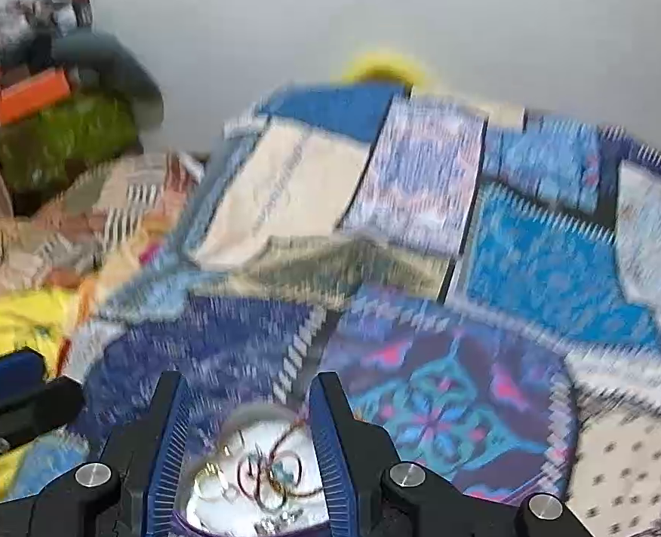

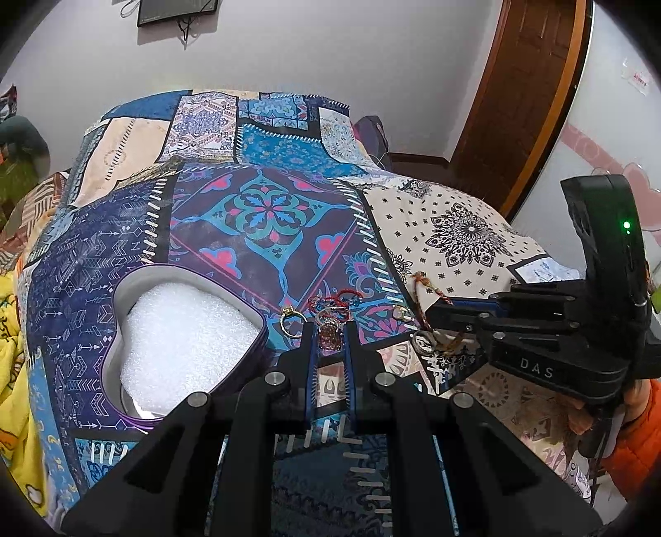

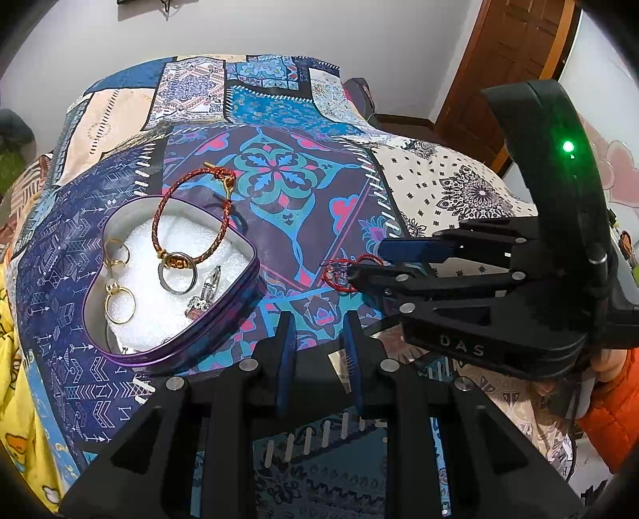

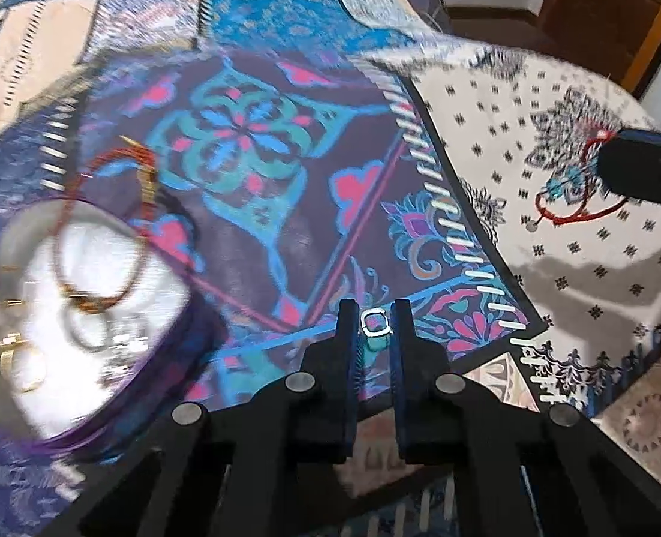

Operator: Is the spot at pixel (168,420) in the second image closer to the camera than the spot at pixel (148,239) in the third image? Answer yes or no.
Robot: Yes
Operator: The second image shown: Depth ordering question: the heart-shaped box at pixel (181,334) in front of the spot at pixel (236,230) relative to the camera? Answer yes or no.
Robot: Yes
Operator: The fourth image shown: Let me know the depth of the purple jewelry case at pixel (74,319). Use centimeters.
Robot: 11.0 cm
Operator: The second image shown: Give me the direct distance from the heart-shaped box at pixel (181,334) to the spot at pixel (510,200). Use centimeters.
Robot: 130.3 cm
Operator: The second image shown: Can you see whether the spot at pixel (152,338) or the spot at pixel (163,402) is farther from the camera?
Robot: The spot at pixel (152,338)
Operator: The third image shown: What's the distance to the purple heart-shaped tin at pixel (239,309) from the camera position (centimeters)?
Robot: 12.8 cm
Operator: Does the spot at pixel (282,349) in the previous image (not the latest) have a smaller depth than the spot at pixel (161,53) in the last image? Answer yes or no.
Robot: Yes
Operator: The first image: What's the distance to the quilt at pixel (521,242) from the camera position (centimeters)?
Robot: 58.8 cm
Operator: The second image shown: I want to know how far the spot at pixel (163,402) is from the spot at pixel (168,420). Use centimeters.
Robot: 5.9 cm
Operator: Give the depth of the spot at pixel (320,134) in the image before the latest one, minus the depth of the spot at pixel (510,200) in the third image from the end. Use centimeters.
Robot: -70.9 cm
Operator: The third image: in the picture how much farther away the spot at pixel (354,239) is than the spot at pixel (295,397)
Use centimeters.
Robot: 7.5 cm
